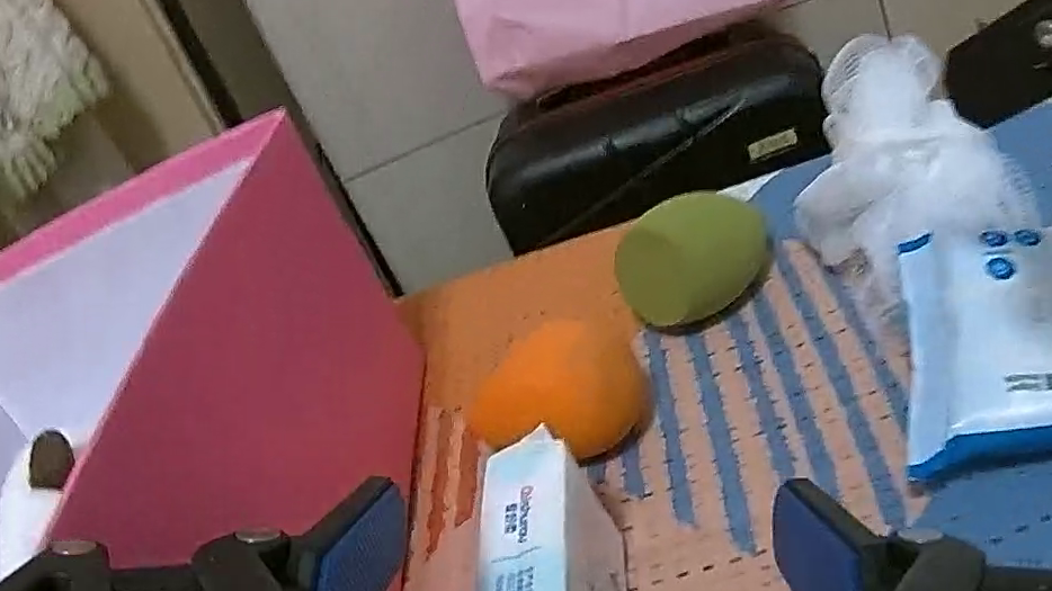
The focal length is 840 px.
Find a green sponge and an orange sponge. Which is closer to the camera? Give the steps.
Green sponge: at (700, 250), depth ≈ 26.0 cm
Orange sponge: at (569, 377), depth ≈ 22.4 cm
Compare the depths: 22.4 < 26.0
Closer to the camera: orange sponge
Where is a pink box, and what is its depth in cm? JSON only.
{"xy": [206, 316], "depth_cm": 17.2}
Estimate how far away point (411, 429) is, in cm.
27.4
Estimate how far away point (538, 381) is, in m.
0.226
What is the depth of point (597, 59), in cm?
78.8
